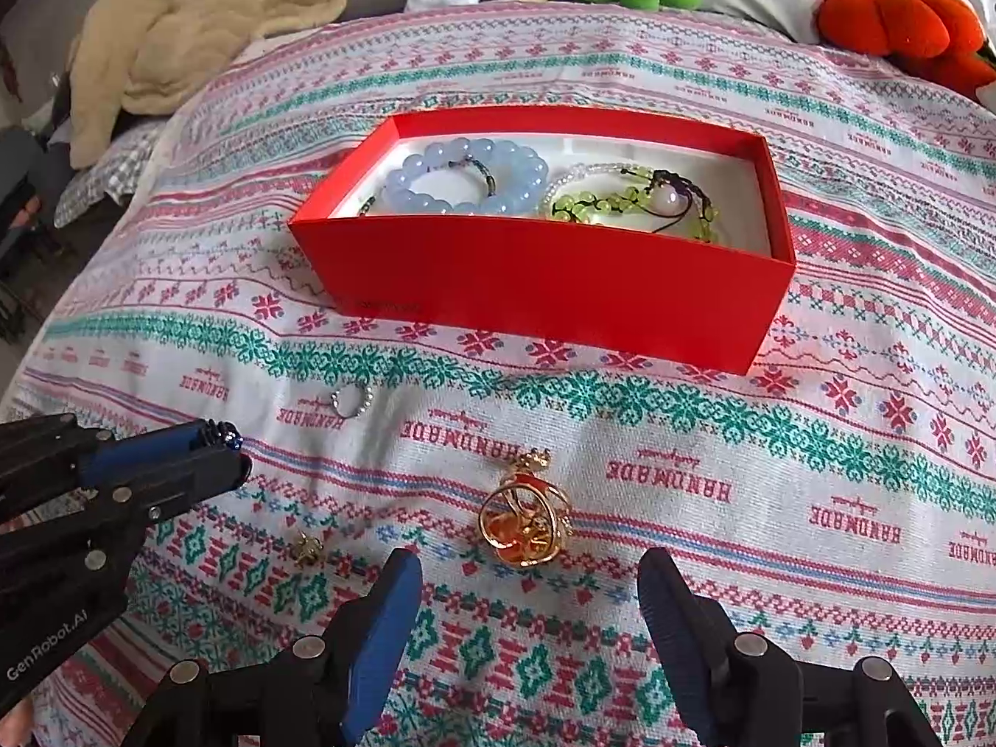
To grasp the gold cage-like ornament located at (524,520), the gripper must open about 27 millimetres.
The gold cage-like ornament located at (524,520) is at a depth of 129 millimetres.
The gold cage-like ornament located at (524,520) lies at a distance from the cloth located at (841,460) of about 113 millimetres.
